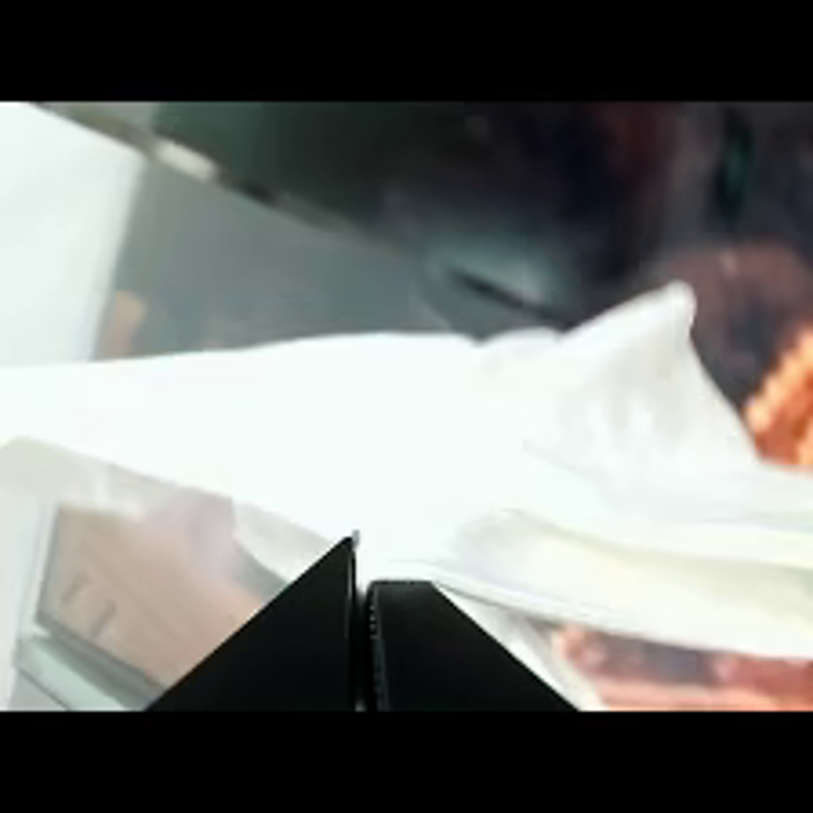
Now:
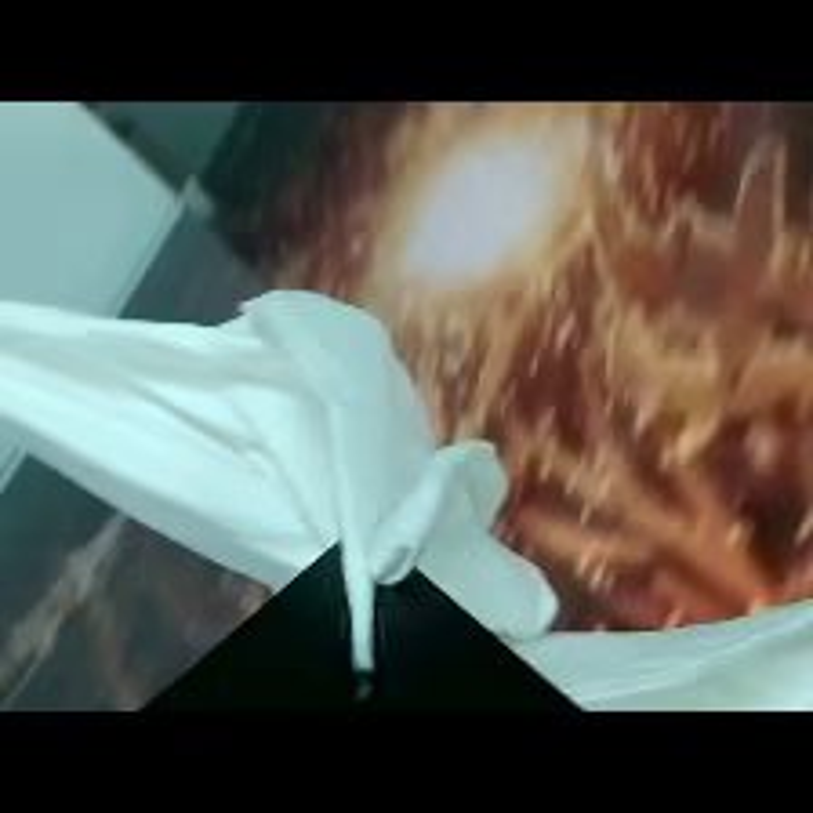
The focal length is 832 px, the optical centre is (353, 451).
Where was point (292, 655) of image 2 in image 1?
on the gripper
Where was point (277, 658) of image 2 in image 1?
on the gripper
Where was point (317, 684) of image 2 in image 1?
on the gripper
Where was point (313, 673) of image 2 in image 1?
on the gripper
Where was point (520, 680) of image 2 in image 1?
on the gripper
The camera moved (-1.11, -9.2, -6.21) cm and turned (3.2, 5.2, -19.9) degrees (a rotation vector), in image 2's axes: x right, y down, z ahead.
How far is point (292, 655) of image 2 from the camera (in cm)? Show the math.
In image 1: it moves with the camera, so can't triangulate
Estimated depth ≈ 11.2 cm
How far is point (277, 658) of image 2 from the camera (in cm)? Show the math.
In image 1: it moves with the camera, so can't triangulate
Estimated depth ≈ 11.1 cm
